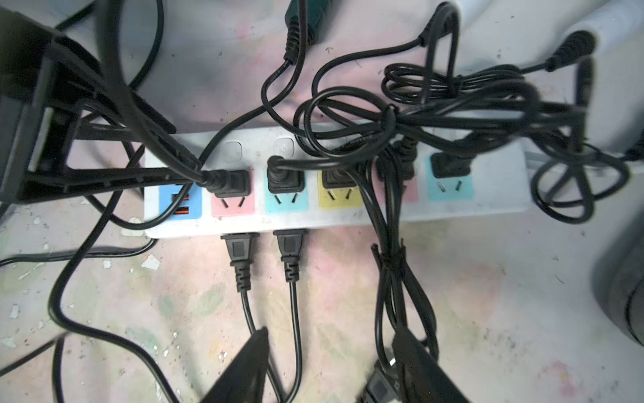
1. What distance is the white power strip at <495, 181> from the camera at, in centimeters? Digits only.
17.5
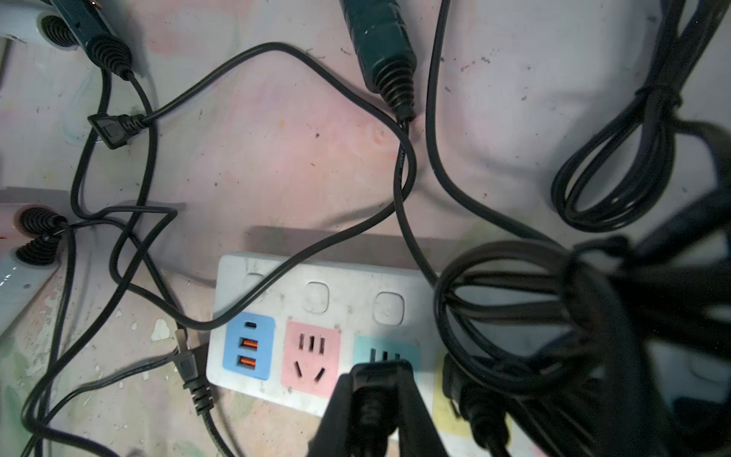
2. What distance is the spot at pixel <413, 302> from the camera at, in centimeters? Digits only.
12.9
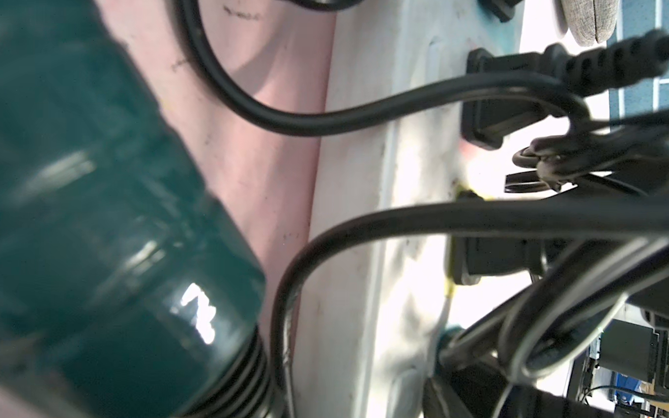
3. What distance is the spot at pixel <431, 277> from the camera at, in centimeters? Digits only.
9.4
